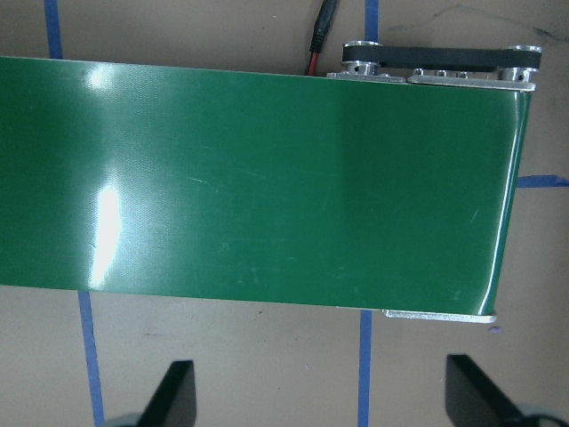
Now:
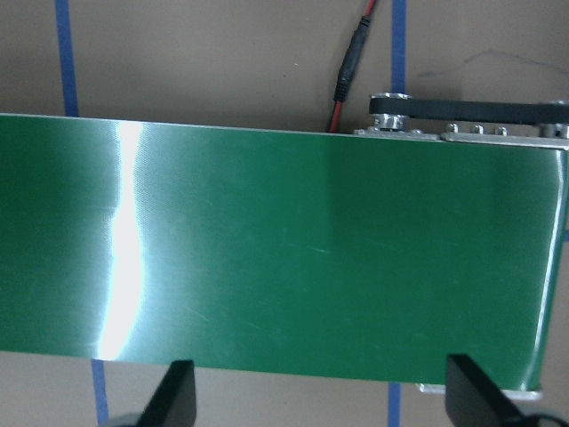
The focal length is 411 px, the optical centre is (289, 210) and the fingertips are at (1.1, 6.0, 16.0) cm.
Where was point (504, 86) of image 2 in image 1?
[470, 38]
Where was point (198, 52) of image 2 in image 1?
[180, 3]
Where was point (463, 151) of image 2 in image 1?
[427, 93]
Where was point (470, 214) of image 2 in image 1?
[433, 152]
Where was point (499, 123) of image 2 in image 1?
[461, 67]
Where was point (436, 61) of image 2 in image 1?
[407, 15]
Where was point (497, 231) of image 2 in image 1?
[458, 167]
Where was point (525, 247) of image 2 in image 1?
[484, 183]
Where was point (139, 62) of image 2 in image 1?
[122, 12]
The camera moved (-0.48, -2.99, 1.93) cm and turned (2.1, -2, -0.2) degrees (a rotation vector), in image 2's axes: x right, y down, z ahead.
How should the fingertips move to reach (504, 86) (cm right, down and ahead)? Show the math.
Same point in image 1: (470, 38)
Lens distortion: small
With the camera's turn undone = (470, 38) rotated by (-2.1, 2, 0.2) degrees = (485, 54)
Disparity in y = 54 − 86 = -32 px
Pixels from centre = 54 − 210 = -156 px
Depth = (focal length × move down − pixels from centre × move ahead) ÷ disparity = (411 × (-2.99) − (-156) × 1.93) ÷ (-32) = (-1228.89 − (-301.08)) ÷ (-32) = -927.81 ÷ (-32) = 29.0 cm
Right of the camera = (x − centre x) × depth ÷ focal length = (504 − 289) × 29.0 ÷ 411 = 15.2 cm
Down from the camera = (y − centre y) × depth ÷ focal length = (86 − 210) × 29.0 ÷ 411 = -8.7 cm
From the fingertips = (right, down, depth) − fingertips = (15.2, -8.7, 29.0) − (1.1, 6.0, 16.0) = (14.1, -14.7, 13.0) cm
If I closed now, would that point be between the fingertips? no
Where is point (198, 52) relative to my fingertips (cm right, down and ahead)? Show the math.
Same point in image 1: (180, 3)
Lens distortion: small
With the camera's turn undone = (180, 3) rotated by (-2.1, 2, 0.2) degrees = (198, 23)
Disparity in y = 23 − 52 = -29 px
Pixels from centre = 23 − 210 = -187 px
Depth = (focal length × move down − pixels from centre × move ahead) ÷ disparity = (411 × (-2.99) − (-187) × 1.93) ÷ (-29) = (-1228.89 − (-360.91)) ÷ (-29) = -867.98 ÷ (-29) = 29.9 cm
Right of the camera = (x − centre x) × depth ÷ focal length = (198 − 289) × 29.9 ÷ 411 = -6.6 cm
Down from the camera = (y − centre y) × depth ÷ focal length = (52 − 210) × 29.9 ÷ 411 = -11.5 cm
From the fingertips = (right, down, depth) − fingertips = (-6.6, -11.5, 29.9) − (1.1, 6.0, 16.0) = (-7.7, -17.5, 13.9) cm
If I closed now, would that point be between the fingertips? no
